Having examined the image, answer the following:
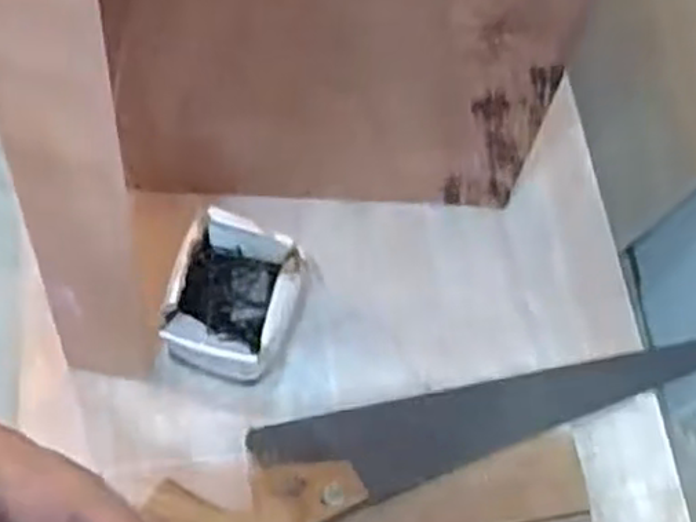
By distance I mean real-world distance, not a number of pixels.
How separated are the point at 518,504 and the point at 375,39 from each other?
0.424 m

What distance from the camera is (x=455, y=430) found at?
0.831 m

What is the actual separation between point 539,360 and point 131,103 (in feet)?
1.477

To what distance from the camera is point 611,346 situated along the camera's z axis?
885 mm

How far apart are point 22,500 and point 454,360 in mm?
485

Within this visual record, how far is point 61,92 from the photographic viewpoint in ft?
1.953

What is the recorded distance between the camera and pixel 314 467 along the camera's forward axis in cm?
79.9

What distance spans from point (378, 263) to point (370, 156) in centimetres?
11.4

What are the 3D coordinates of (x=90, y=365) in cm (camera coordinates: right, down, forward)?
(-24.1, 9.8, 84.6)

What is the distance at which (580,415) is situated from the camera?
0.845 meters

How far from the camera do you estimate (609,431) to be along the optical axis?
84.6 cm

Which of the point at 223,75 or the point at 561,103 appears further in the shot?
the point at 561,103

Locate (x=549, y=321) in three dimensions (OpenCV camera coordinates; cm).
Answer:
(19.6, 5.9, 89.0)

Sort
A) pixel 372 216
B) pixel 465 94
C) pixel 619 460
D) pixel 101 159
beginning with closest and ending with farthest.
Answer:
pixel 101 159, pixel 465 94, pixel 619 460, pixel 372 216

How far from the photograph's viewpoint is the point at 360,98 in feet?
2.556

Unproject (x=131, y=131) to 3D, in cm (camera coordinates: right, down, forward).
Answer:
(-20.3, -12.2, 84.9)

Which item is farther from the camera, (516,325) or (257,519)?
(516,325)

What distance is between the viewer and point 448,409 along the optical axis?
2.765 feet

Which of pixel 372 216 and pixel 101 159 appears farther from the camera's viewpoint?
pixel 372 216

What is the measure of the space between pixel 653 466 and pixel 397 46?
1.479 feet

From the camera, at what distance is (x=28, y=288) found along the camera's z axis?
1537mm

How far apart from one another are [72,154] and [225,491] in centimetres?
32.2

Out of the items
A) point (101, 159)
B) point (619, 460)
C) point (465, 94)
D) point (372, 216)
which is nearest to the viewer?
point (101, 159)
